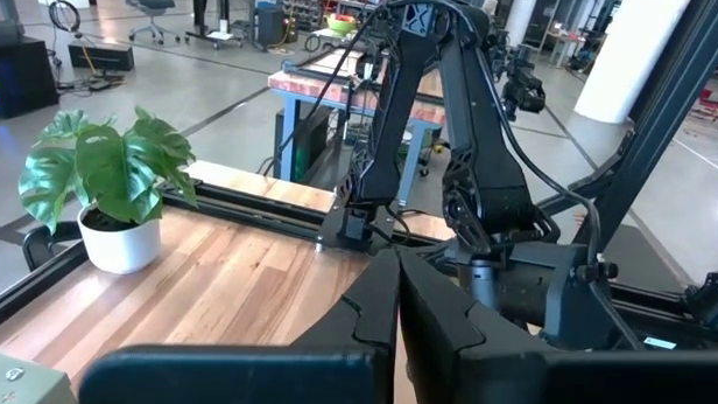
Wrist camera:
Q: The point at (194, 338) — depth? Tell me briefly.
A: In camera coordinates, the point at (194, 338) has a depth of 18.5 in.
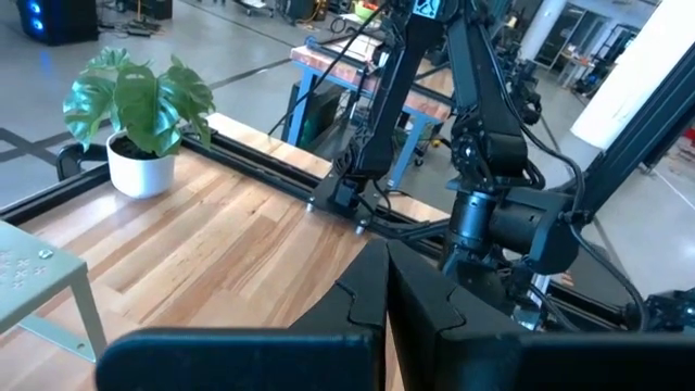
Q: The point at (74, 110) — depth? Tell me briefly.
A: In camera coordinates, the point at (74, 110) has a depth of 17.6 in.
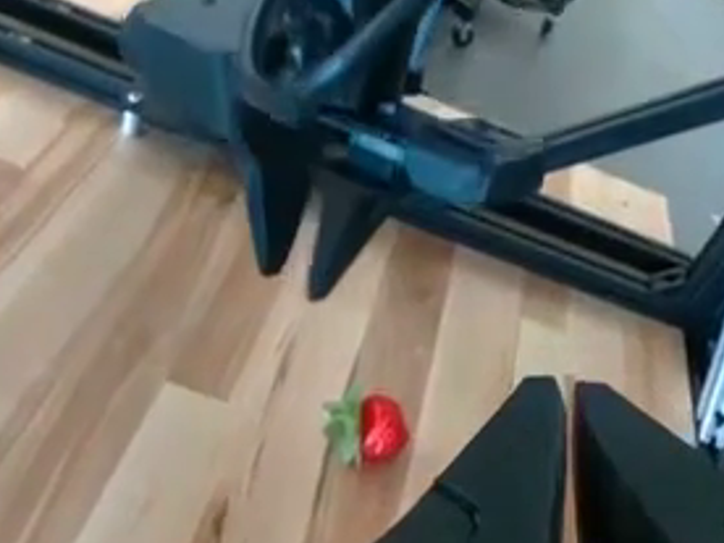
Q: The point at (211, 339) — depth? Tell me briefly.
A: In camera coordinates, the point at (211, 339) has a depth of 18.9 in.
